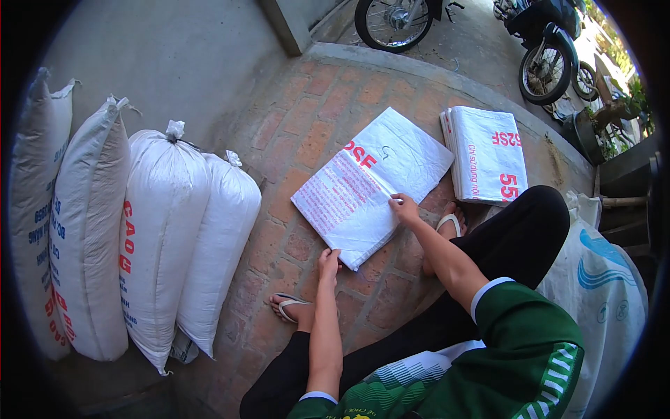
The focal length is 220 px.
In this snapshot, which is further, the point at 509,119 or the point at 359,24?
the point at 359,24

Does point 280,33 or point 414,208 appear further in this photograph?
point 280,33

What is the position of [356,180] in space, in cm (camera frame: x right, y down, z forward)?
(6.2, -9.3, 72.1)

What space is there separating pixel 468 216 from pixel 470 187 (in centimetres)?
13.3

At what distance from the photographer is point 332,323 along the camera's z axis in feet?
1.545

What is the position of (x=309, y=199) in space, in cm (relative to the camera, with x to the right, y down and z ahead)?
(-9.8, -2.9, 73.4)

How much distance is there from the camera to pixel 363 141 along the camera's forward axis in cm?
75.8

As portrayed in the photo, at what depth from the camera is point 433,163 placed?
2.280ft

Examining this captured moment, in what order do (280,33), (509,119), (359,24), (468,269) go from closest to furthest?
(468,269) < (509,119) < (280,33) < (359,24)

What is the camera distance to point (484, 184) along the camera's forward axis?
0.548 meters

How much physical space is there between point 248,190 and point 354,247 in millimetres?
371

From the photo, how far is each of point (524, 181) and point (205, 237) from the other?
39.68 inches

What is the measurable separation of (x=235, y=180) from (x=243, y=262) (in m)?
0.378

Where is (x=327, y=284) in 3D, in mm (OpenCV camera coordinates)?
(-29, 206, 554)

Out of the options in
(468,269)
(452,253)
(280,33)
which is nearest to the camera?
(468,269)

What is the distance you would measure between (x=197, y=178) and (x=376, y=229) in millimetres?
528

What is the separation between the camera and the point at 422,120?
0.740 meters

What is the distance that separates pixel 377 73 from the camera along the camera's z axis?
0.814m

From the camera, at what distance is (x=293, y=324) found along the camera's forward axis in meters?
0.682

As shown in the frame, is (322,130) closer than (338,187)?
No

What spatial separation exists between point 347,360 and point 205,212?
23.87 inches

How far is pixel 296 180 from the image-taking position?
0.794m

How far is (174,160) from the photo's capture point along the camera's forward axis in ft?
1.183
